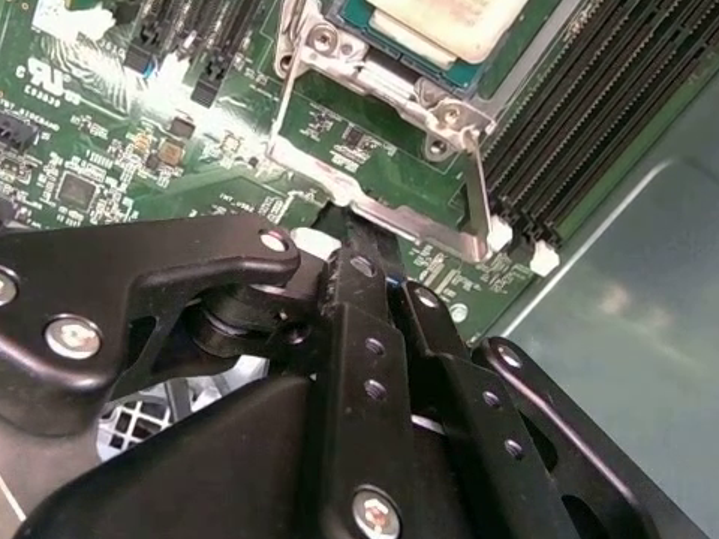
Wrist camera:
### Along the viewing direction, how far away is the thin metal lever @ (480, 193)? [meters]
Around 0.199m.

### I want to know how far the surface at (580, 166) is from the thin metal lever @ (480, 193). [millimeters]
Just about 37mm.

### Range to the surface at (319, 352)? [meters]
Roughly 0.094m from the viewpoint.

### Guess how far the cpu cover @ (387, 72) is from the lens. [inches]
It's roughly 7.1in from the lens.

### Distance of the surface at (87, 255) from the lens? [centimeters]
8.1cm or so.

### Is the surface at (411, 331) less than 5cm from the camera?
No.

